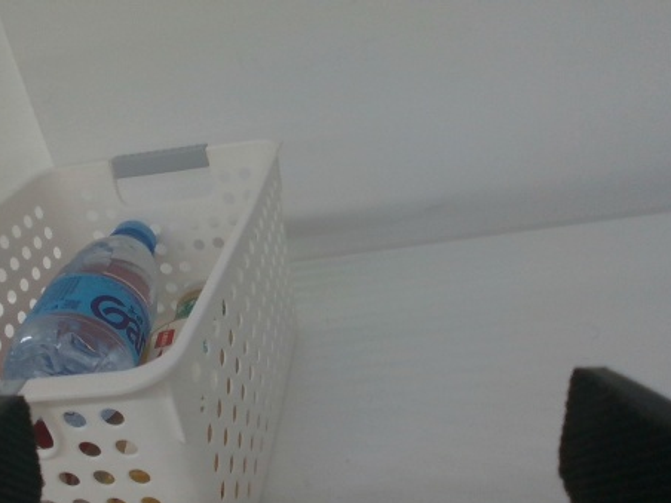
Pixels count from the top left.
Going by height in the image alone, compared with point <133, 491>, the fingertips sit higher.
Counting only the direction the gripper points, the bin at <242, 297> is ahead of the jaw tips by 18.7 centimetres.
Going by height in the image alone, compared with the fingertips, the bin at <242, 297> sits higher.
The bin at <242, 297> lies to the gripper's left.
